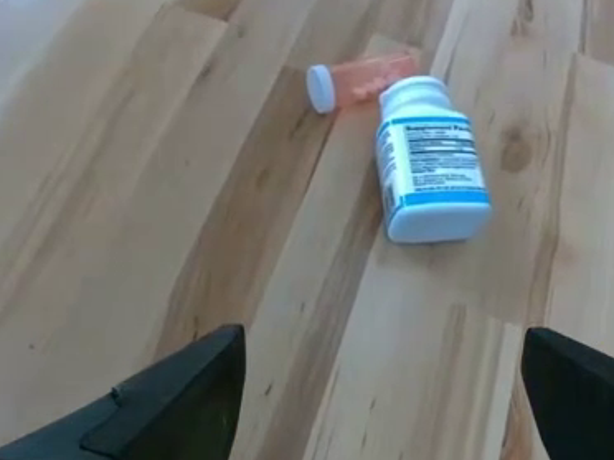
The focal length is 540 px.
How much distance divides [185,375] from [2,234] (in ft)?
0.778

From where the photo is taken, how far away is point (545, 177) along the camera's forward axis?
31.1 centimetres

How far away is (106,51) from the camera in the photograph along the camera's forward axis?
334 millimetres

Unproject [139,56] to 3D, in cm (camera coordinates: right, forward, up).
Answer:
(-9.9, 33.4, 10.3)

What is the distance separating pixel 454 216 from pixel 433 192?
17 mm

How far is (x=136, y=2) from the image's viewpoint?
354mm

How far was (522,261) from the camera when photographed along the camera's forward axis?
0.933 ft

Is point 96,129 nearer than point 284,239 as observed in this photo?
No

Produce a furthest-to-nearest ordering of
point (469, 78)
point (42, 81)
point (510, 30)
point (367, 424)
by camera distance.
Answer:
point (510, 30) > point (469, 78) > point (42, 81) > point (367, 424)

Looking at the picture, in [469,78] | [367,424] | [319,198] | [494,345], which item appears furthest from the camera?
[469,78]

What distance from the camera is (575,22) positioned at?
0.372 metres

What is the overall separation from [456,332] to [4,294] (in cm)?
22.0

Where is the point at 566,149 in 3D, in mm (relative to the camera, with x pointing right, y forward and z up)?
(161, 321, 50)

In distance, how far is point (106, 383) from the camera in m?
0.245

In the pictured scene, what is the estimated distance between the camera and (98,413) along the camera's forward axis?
68 mm

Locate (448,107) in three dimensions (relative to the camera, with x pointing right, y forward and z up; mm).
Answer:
(76, 285, 65)

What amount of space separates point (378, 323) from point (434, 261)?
0.048 m

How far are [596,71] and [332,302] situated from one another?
0.812 feet

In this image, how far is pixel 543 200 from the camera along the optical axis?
0.303 metres

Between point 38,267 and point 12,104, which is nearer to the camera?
point 38,267

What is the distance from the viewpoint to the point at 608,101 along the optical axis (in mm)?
341

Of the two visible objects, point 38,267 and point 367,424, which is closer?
point 367,424

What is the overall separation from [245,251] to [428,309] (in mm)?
99
